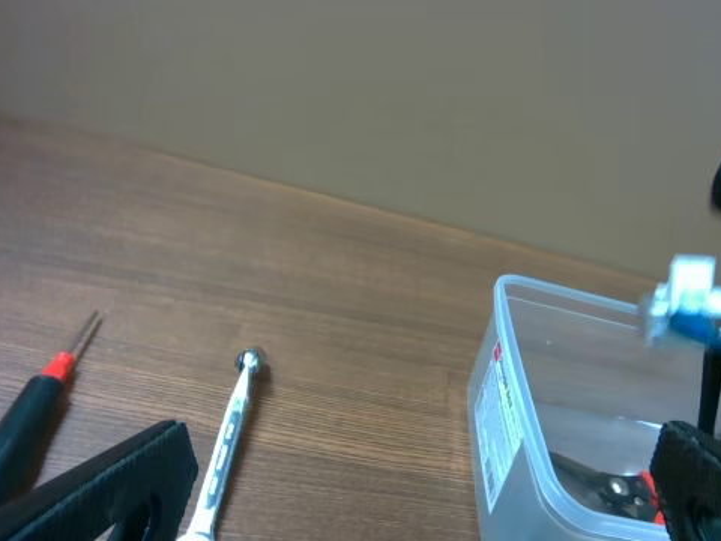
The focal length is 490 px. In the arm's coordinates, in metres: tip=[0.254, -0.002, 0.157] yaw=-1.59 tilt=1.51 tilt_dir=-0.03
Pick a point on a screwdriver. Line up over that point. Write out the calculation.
Screwdriver: pixel (14, 438)
Spot straight below the gripper: below the picture
Error right in the picture ~ -0.160 m
Error up in the picture ~ 0.094 m
Picture right, in the arm's axes = (cos(yaw), sin(yaw)) = (cos(-1.59), sin(-1.59)) = (-0.019, -1.000)
Picture up, in the arm's axes = (-sin(yaw), cos(yaw)) = (1.000, -0.019)
Move = error right * picture right + error up * picture up = -0.160 * (-0.019, -1.000) + 0.094 * (1.000, -0.019) = (0.097, 0.158) m
Target = tip + move = (0.254, -0.002) + (0.097, 0.158) = (0.351, 0.156) m
Distance to move = sqrt(0.097**2 + 0.158**2) = 0.185 m
Lined up before the move (within 0.02 m)? 0.185 >= 0.02, so no
